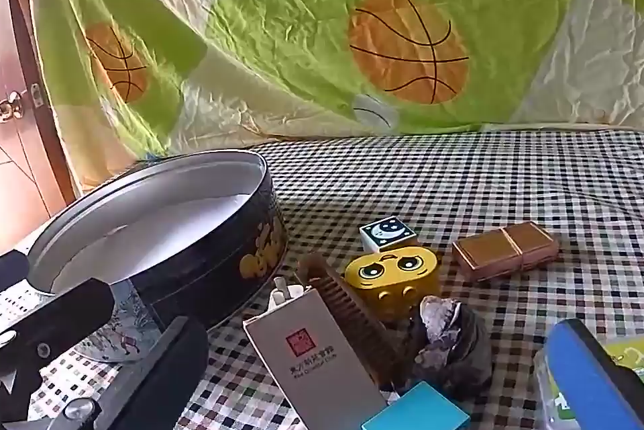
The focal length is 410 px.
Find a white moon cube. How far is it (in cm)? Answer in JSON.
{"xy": [386, 235], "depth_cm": 31.2}
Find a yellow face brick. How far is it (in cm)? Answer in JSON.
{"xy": [391, 277], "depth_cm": 26.4}
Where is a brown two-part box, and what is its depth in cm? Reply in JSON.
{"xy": [506, 251], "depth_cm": 29.0}
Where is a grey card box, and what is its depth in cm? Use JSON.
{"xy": [315, 371], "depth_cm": 18.2}
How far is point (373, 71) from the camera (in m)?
0.541
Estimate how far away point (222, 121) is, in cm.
64.5
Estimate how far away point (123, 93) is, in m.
0.625
